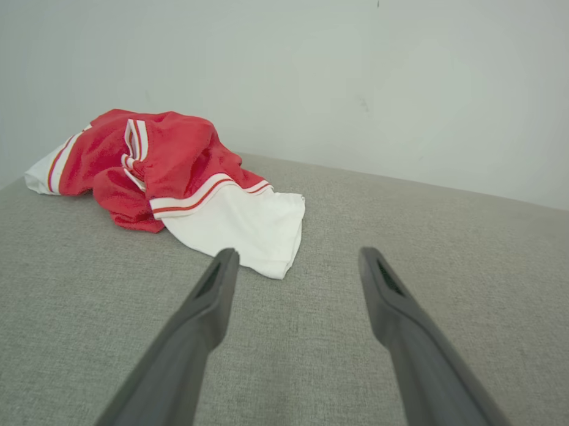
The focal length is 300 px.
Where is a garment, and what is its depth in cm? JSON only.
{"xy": [167, 179], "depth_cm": 25.6}
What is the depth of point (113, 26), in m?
0.541
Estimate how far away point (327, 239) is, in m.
0.290
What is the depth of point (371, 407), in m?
0.180
